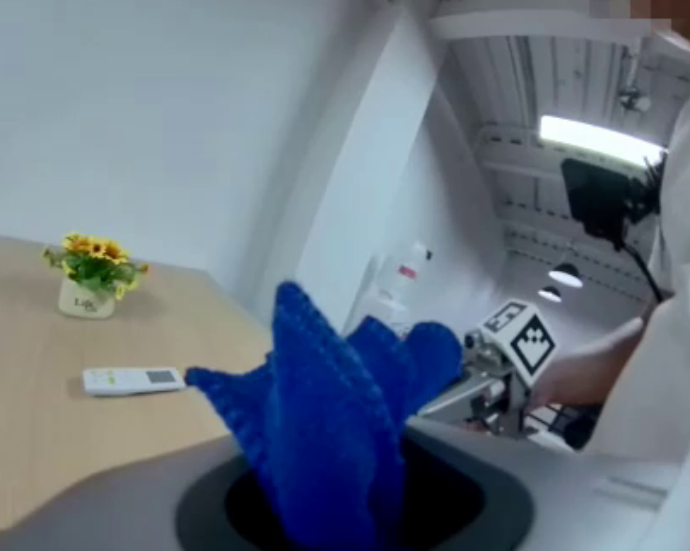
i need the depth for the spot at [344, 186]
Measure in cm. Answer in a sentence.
The camera is separated from the spot at [344, 186] by 118.2 cm.
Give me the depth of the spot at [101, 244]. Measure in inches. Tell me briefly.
The spot at [101, 244] is at a depth of 15.4 in.
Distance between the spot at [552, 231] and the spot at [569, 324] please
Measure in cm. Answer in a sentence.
A straight line from the spot at [552, 231] to the spot at [569, 324] would be 168.7 cm long.
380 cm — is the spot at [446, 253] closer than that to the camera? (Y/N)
Y
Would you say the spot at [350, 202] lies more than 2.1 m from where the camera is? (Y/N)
N
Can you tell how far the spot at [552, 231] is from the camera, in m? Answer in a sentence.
The spot at [552, 231] has a depth from the camera of 3.068 m.
